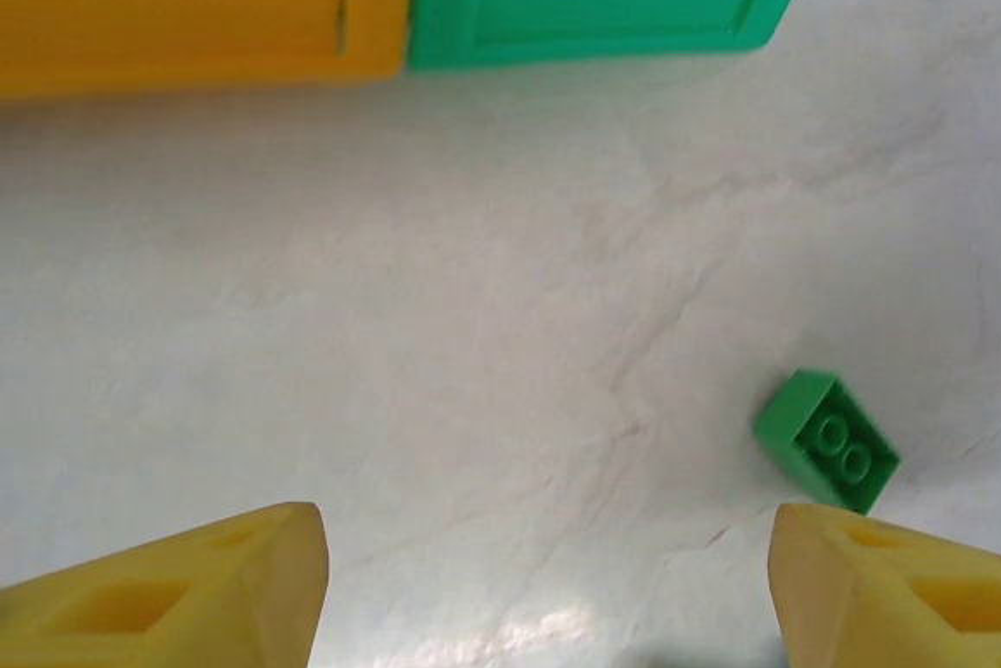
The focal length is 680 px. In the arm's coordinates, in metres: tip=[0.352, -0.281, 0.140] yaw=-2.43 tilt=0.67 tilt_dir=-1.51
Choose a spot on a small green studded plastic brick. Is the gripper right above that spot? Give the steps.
Small green studded plastic brick: pixel (816, 428)
Where the gripper would land: (373, 429)
Gap right in the image: about 0.150 m
Gap up in the image: about -0.007 m
Image right, in the arm's axes = (cos(yaw), sin(yaw)) = (cos(-2.43), sin(-2.43)) = (-0.757, -0.653)
Image up, in the arm's axes = (-sin(yaw), cos(yaw)) = (0.653, -0.757)
Move = gap right * image right + gap up * image up = 0.150 * (-0.757, -0.653) + (-0.007) * (0.653, -0.757) = (-0.118, -0.093) m
Target = tip + move = (0.352, -0.281) + (-0.118, -0.093) = (0.234, -0.374) m
Length of the move = sqrt((-0.118)^2 + (-0.093)^2) = 0.150 m
Lined up (within 0.02 m)? 0.150 >= 0.02, so no
